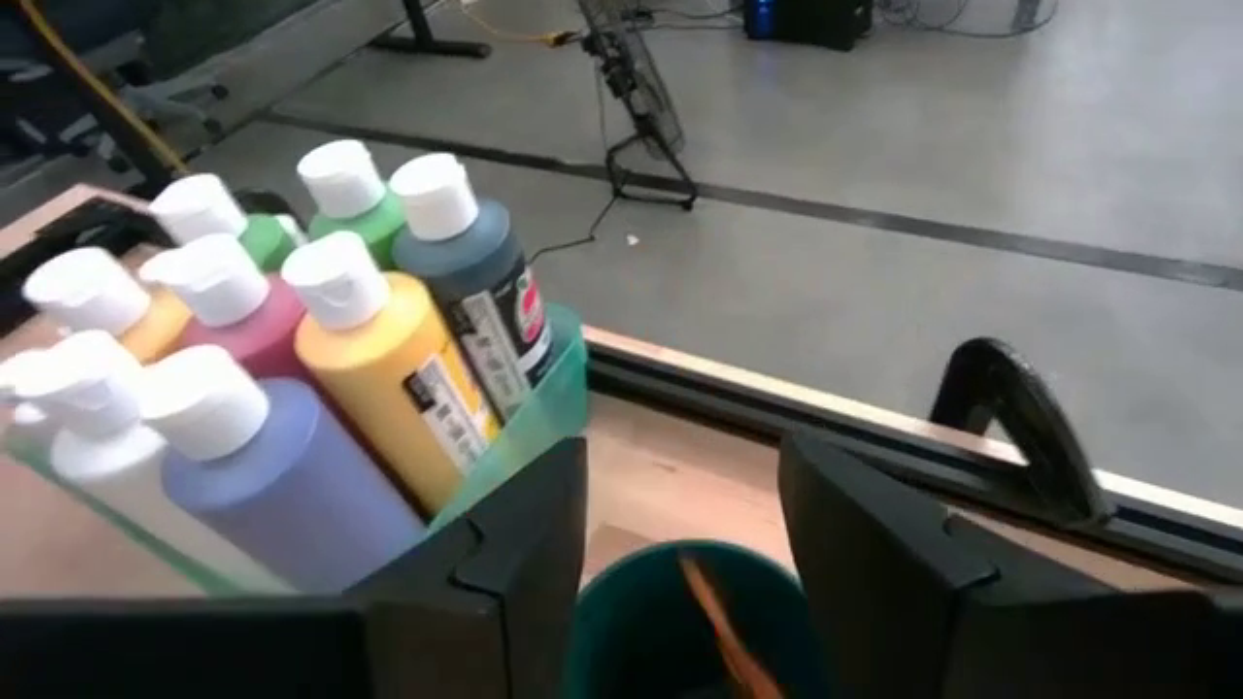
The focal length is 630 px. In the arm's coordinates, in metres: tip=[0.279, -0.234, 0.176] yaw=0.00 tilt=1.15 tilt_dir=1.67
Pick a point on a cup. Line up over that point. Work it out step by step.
Cup: at (671, 624)
Going straight down, the gripper lands at: (747, 678)
Error right in the image ≈ -0.023 m
Error up in the image ≈ 0.017 m
Image right, in the arm's axes = (cos(yaw), sin(yaw)) = (cos(0.00), sin(0.00)) = (1.000, 0.000)
Image up, in the arm's axes = (-sin(yaw), cos(yaw)) = (0.000, 1.000)
Move = error right · image right + error up · image up = -0.023 · (1.000, 0.000) + 0.017 · (0.000, 1.000) = (-0.023, 0.017) m
Target = tip + move = (0.279, -0.234) + (-0.023, 0.017) = (0.256, -0.217) m
Distance to move = √((-0.023)² + 0.017²) = 0.029 m
Lined up already (within 0.02 m)? 0.029 ≥ 0.02, so no
